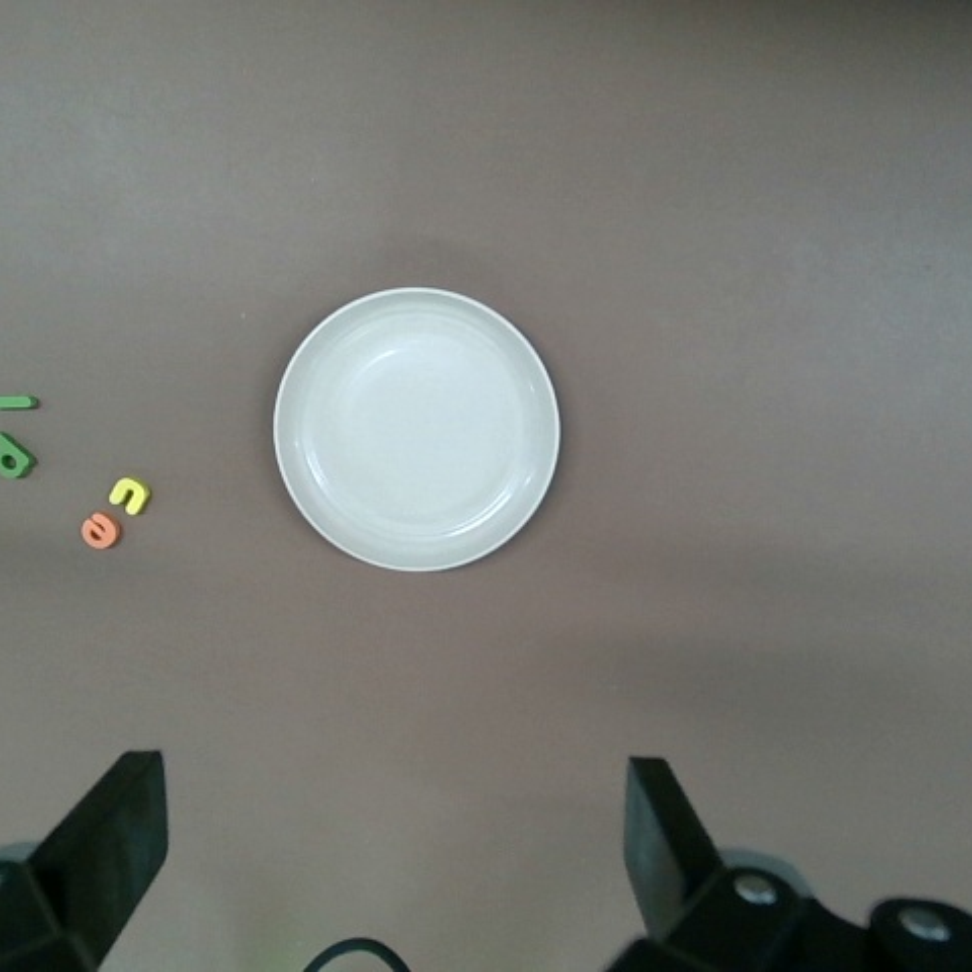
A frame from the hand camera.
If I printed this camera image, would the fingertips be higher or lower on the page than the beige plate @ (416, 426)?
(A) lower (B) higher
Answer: A
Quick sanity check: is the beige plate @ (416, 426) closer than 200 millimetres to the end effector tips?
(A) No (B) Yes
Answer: A
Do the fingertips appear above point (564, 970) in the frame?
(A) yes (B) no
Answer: A
